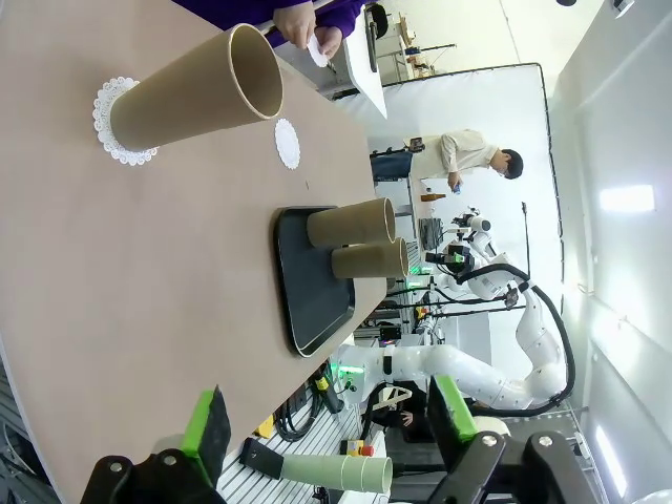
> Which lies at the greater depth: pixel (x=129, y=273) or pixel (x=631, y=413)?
pixel (x=631, y=413)
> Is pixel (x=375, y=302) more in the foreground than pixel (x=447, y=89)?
Yep.
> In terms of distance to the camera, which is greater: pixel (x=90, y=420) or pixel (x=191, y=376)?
pixel (x=191, y=376)
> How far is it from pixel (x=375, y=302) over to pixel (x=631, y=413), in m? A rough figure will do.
2.88
